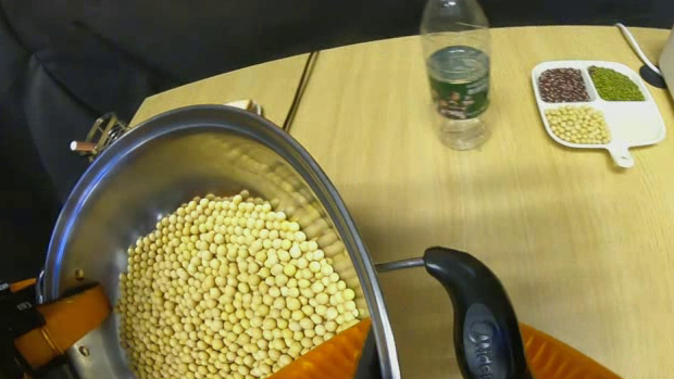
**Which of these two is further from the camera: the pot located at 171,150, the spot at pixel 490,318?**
The pot located at 171,150

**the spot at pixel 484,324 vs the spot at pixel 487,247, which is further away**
The spot at pixel 487,247

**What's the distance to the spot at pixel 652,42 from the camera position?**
0.332 metres

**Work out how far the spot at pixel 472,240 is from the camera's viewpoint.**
0.284 metres

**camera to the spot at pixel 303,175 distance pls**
0.140 metres

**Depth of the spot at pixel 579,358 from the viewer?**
0.081 metres

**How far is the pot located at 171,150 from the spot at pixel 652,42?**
0.650 metres

